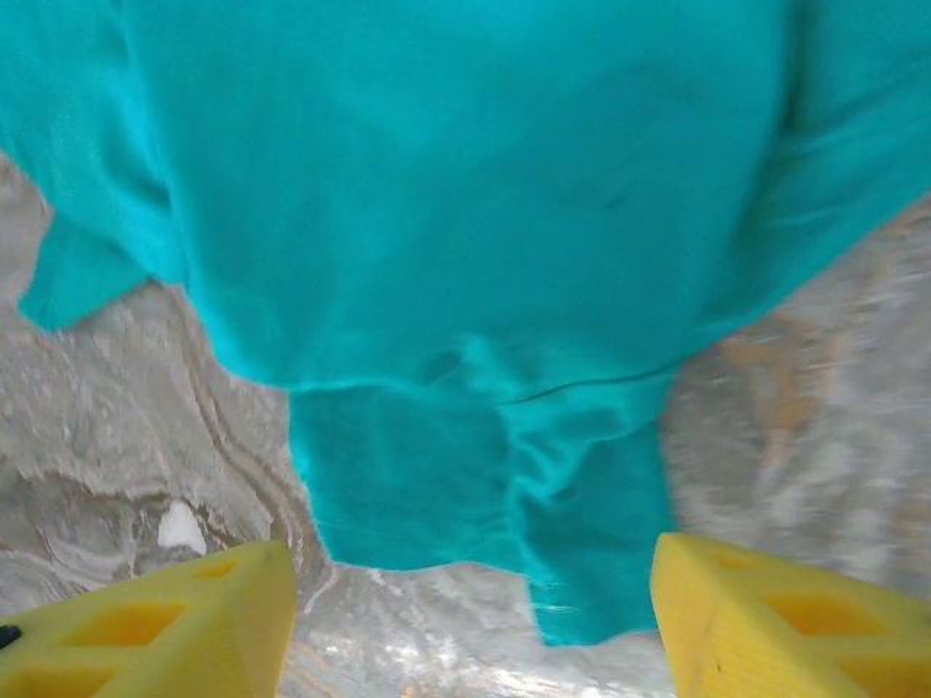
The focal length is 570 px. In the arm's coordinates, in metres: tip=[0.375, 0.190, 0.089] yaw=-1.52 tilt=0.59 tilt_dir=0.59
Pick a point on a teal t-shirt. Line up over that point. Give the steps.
Teal t-shirt: at (463, 224)
Going straight down, the gripper lands at: (542, 497)
Error right in the image ≈ -0.016 m
Error up in the image ≈ 0.071 m
Image right, in the arm's axes = (cos(yaw), sin(yaw)) = (cos(-1.52), sin(-1.52)) = (0.051, -0.999)
Image up, in the arm's axes = (-sin(yaw), cos(yaw)) = (0.999, 0.051)
Move = error right * image right + error up * image up = -0.016 * (0.051, -0.999) + 0.071 * (0.999, 0.051) = (0.070, 0.020) m
New position = tip + move = (0.375, 0.190) + (0.070, 0.020) = (0.445, 0.210) m
Length of the move = sqrt(0.070^2 + 0.020^2) = 0.073 m
Lined up already (within 0.02 m)? 0.073 >= 0.02, so no
